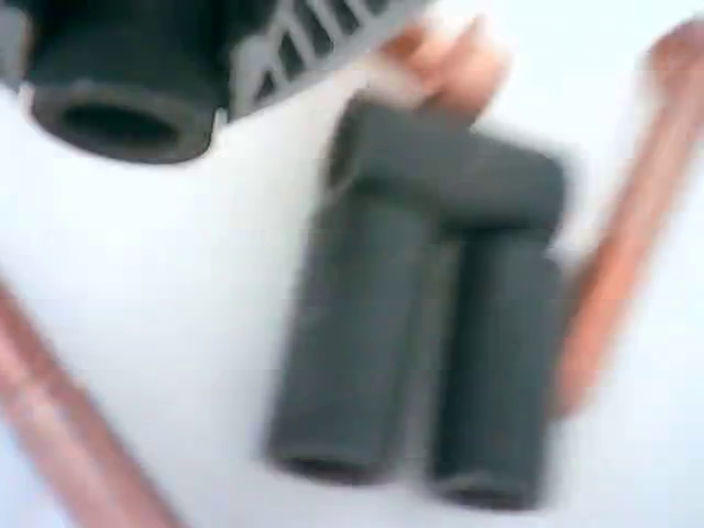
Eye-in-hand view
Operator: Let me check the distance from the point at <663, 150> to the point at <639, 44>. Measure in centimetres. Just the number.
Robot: 3.1
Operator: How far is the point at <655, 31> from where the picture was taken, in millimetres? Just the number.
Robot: 138
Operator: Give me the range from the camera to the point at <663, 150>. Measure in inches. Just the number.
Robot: 5.7
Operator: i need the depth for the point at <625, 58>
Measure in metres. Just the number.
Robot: 0.142
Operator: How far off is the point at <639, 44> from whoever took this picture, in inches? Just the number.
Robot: 5.5
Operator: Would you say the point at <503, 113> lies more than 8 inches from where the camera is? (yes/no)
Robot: no
